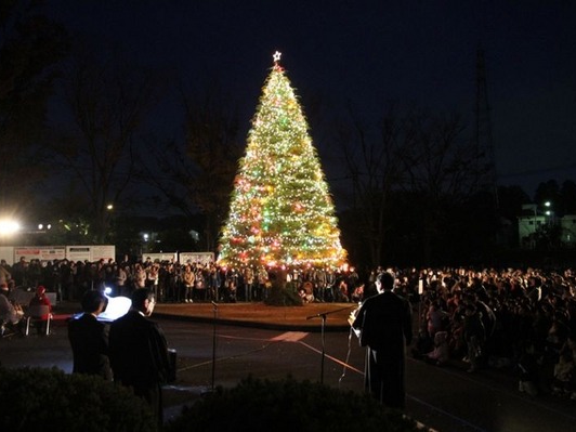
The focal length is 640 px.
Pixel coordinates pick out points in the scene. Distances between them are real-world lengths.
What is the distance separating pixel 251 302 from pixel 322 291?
338cm

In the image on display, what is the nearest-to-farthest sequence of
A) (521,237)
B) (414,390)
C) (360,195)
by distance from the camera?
(414,390) → (360,195) → (521,237)

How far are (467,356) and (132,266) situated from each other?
18.1 m

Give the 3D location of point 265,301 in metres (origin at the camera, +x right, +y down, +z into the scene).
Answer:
(-0.94, 3.61, 27.16)

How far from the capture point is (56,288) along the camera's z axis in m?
28.1

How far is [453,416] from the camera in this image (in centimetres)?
897

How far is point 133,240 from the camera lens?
53.6 m

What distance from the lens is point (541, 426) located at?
8662mm

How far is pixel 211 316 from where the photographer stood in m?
22.3

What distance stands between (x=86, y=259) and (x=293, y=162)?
1147 cm

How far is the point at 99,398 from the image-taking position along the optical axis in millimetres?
4344

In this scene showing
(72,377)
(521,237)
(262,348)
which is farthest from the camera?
(521,237)

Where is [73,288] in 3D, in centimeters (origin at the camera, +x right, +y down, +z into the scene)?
(-937, 316, 2786)

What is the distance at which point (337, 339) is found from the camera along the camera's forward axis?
58.6 feet

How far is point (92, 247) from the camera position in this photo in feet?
100

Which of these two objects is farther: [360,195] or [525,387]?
[360,195]

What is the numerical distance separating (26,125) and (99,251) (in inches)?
264

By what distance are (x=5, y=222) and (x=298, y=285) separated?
14937mm

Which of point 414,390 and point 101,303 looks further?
point 414,390

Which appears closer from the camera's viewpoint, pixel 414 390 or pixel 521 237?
pixel 414 390

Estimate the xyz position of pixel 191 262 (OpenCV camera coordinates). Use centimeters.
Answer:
(-480, 231, 3176)

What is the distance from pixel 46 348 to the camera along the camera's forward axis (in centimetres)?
1507

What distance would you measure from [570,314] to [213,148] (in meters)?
33.9
